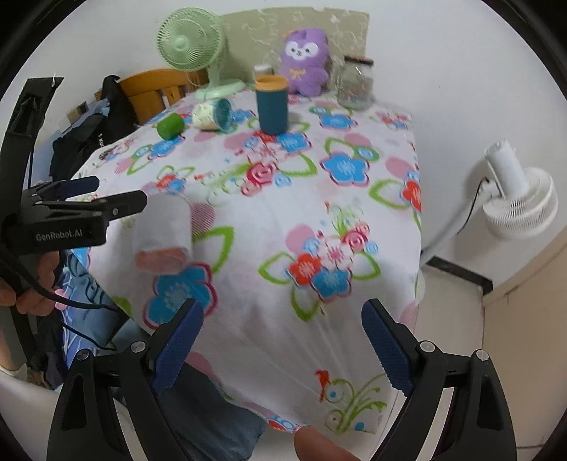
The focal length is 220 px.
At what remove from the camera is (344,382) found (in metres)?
0.161

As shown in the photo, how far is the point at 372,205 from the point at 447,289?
1.046m

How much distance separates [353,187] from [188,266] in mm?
242

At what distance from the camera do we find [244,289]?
0.709ft

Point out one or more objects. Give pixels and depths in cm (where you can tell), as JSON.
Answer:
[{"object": "white floor fan", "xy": [514, 199]}, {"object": "cup", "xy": [164, 231], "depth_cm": 19.1}]

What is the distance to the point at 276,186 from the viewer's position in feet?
0.970

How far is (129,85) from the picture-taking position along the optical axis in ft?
2.228

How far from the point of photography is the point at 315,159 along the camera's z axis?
0.329 m

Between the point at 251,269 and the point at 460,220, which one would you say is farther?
the point at 460,220

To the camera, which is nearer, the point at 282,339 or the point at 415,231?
the point at 282,339

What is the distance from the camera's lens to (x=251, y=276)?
223 millimetres

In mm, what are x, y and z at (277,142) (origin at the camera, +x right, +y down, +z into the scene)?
(-8, -179, 362)

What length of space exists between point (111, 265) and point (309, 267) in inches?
10.45

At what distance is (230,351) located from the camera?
181 millimetres

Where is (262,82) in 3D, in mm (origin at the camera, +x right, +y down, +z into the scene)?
(-36, -283, 312)

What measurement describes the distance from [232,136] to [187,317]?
0.381m

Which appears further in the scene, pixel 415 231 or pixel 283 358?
pixel 415 231

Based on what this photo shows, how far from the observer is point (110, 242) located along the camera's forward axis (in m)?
0.255
